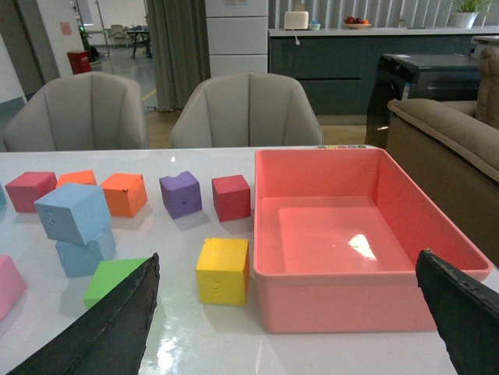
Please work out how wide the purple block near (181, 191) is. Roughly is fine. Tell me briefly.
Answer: Around 70 mm across.
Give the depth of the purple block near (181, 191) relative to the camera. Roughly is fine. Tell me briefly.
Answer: 561 mm.
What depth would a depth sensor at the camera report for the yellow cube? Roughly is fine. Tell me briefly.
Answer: Somewhere near 375 mm.
